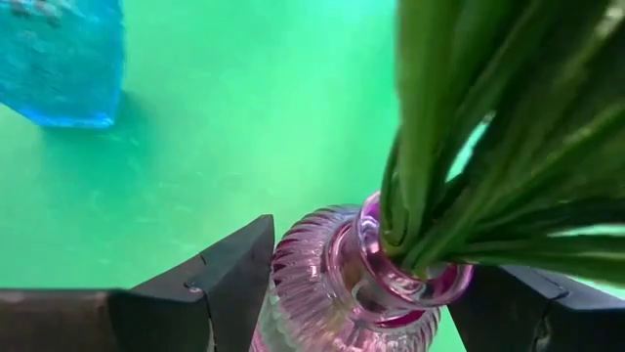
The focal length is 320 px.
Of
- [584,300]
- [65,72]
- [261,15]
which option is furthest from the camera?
[261,15]

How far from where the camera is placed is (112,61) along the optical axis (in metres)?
0.18

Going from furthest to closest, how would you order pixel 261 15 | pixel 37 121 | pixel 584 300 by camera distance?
pixel 261 15 > pixel 37 121 > pixel 584 300

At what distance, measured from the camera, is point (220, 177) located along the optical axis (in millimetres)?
218

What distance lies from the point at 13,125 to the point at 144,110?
0.07m

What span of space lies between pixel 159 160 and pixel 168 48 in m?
0.12

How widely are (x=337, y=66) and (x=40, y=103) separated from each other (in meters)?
0.24

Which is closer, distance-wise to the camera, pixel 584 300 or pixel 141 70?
pixel 584 300

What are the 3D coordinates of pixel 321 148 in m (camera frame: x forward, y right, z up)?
(0.257, 0.005, 0.025)

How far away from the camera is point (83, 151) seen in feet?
0.66

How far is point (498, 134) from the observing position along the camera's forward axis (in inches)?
2.09

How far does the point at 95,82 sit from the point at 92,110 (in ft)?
0.08

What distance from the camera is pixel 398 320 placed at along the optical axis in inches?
3.47

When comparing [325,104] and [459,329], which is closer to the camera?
[459,329]

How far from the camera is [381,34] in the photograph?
380 millimetres

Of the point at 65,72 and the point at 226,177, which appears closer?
the point at 65,72

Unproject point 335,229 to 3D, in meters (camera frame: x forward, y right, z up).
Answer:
(0.100, 0.006, -0.016)

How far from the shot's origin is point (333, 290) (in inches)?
3.54

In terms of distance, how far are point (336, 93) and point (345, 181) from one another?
0.10 m

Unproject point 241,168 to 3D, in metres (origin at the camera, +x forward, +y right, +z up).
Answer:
(0.226, -0.053, 0.007)

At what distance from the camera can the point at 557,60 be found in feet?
0.15

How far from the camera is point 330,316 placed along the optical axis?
0.09 metres

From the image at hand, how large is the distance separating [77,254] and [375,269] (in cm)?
17.1
